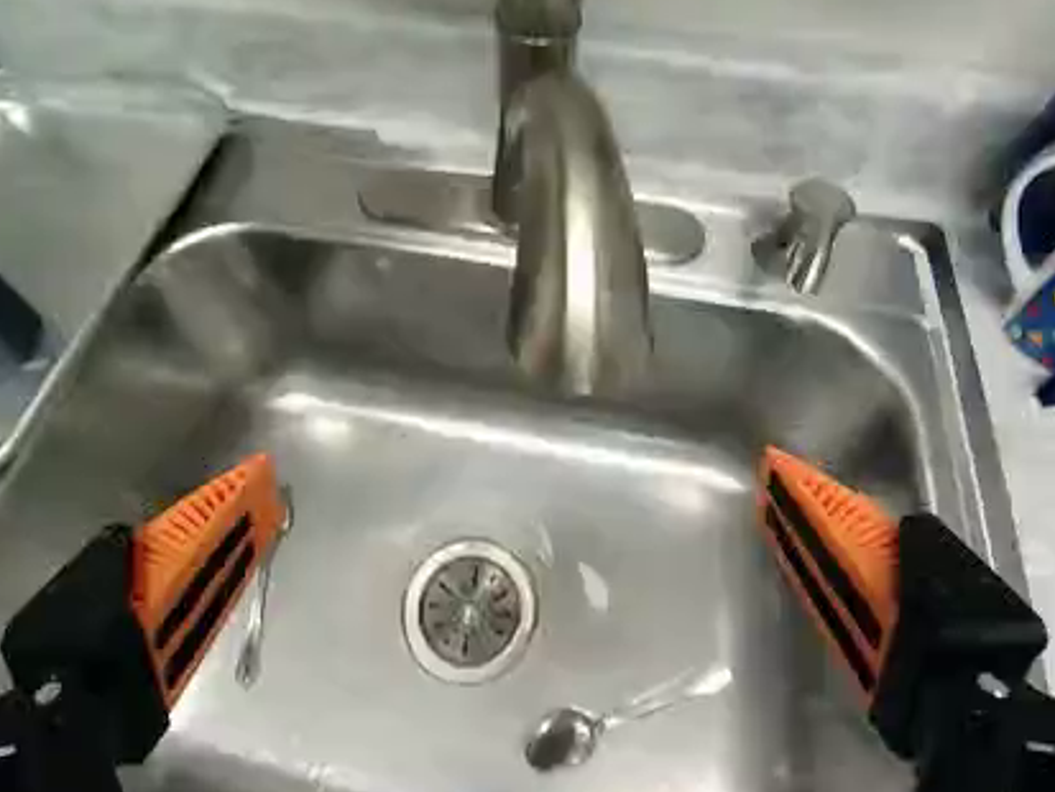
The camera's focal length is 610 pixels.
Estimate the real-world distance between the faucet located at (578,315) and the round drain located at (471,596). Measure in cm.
about 40.1cm
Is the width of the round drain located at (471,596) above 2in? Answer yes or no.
yes
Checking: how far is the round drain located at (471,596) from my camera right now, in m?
about 0.521m
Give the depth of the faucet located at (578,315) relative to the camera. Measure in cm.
about 20.1cm
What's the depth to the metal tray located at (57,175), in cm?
about 48.8cm
